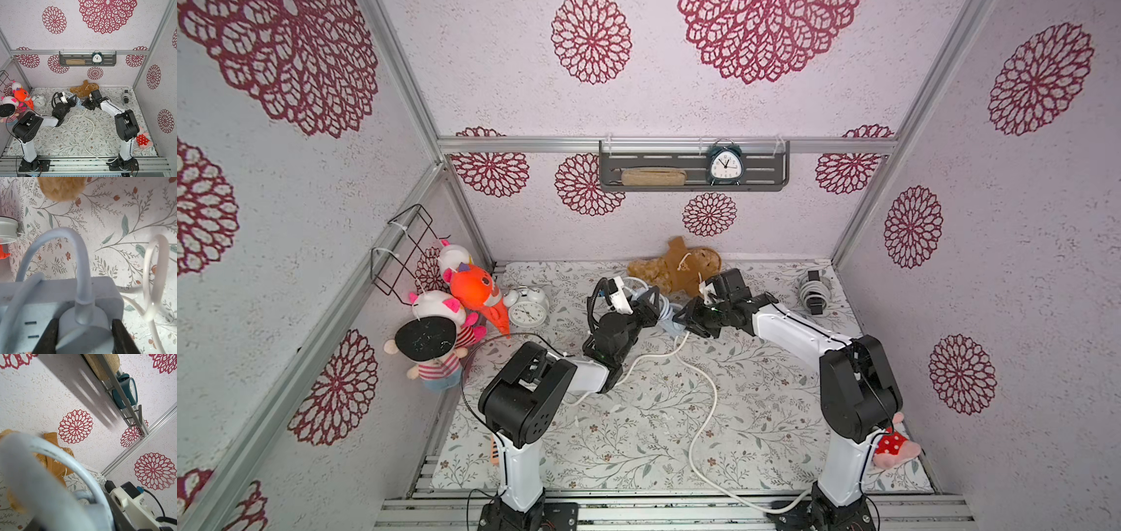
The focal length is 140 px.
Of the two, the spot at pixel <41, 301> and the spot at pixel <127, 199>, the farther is the spot at pixel <127, 199>.
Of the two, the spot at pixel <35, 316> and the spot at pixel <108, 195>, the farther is the spot at pixel <108, 195>.
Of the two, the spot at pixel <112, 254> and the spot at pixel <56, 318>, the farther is the spot at pixel <112, 254>.
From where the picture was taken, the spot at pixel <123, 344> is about 69 mm away.
